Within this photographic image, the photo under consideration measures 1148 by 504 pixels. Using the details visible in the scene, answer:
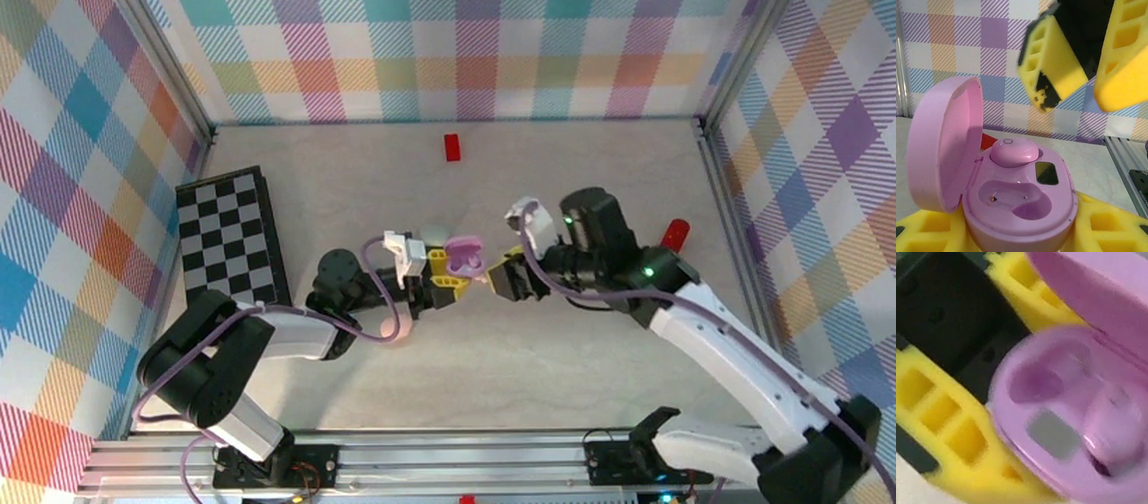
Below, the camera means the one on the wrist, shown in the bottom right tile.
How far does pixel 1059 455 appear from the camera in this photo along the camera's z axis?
0.409ft

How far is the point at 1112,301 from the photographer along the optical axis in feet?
0.368

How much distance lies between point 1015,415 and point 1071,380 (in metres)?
0.017

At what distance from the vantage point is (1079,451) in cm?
12.2

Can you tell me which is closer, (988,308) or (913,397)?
(913,397)

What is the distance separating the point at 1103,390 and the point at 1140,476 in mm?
23

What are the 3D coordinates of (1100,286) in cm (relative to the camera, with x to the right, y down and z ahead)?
(1.7, -2.0, 10.9)

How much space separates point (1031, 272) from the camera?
157mm

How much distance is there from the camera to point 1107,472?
0.119m

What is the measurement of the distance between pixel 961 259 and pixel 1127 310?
80 mm

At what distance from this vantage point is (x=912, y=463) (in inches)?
5.75

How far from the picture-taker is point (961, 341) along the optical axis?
7.62 inches

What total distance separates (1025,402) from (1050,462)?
2.0cm

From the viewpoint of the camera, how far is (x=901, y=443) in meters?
0.148

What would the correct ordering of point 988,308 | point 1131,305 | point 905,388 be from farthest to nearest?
1. point 988,308
2. point 905,388
3. point 1131,305

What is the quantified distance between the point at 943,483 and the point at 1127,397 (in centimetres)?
5.7

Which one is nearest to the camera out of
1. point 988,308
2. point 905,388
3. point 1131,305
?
point 1131,305

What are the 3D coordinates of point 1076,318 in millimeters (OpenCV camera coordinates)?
(16, -17, 148)

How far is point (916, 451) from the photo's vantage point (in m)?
0.145

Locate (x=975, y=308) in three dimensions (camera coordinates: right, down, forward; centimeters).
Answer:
(-1.6, -2.5, 19.0)

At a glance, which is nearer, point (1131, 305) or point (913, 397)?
point (1131, 305)
